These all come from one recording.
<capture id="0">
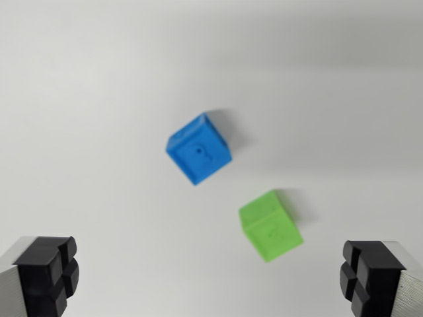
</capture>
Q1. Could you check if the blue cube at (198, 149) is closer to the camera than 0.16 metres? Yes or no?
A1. No.

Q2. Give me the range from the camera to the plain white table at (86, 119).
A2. 0.397 metres.

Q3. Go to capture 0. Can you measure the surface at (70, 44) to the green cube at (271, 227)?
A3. 0.307 metres.

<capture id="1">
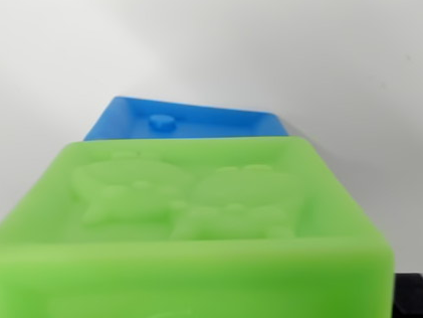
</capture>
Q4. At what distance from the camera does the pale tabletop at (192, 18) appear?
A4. 0.156 metres.

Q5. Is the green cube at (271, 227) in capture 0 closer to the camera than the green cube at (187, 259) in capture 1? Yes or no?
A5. No.

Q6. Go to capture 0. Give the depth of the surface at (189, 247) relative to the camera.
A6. 0.461 metres.

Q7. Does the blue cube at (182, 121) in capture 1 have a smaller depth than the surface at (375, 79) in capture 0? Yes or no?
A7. Yes.

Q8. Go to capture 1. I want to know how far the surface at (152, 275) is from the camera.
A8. 0.070 metres.

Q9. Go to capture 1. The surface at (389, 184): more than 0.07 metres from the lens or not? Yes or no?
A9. Yes.

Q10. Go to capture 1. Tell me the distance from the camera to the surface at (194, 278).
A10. 0.070 metres.

